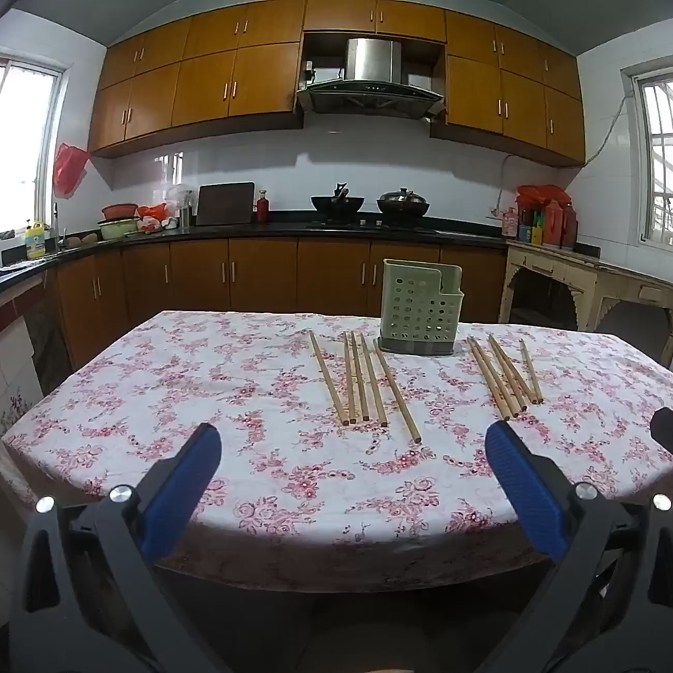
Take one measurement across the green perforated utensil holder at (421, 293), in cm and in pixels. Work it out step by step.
Real span ≈ 12.9 cm
Opposite edges: (382, 305), (460, 310)
Apparent span = √((460 - 382)² + (310 - 305)²) = 78 px
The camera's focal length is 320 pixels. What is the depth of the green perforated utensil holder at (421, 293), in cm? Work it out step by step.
Depth = focal length · real span / apparent span = 320 · 12.9 / 78 = 52.9 cm
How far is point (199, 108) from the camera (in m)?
1.42
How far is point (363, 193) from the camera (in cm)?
202.7
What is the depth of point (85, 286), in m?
1.23
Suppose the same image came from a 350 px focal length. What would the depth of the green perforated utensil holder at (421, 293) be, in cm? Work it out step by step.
Depth = focal length · real span / apparent span = 350 · 12.9 / 78 = 57.9 cm
